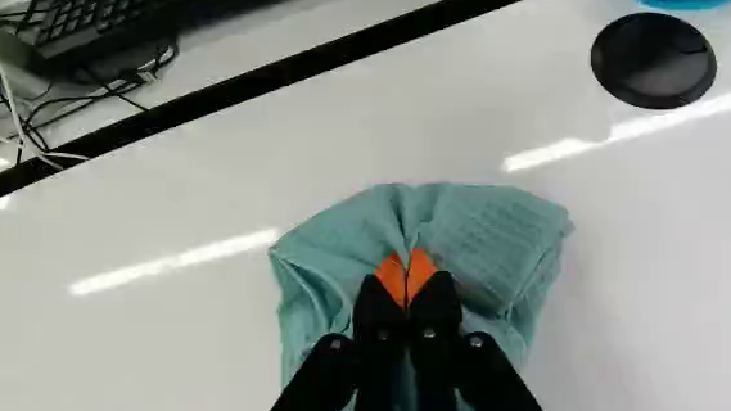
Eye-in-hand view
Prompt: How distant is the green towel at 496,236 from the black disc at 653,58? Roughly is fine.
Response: That's roughly 20 cm.

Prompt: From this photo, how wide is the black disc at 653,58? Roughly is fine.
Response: I'd put it at 9 cm.

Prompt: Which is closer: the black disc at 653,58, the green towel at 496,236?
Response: That's the green towel.

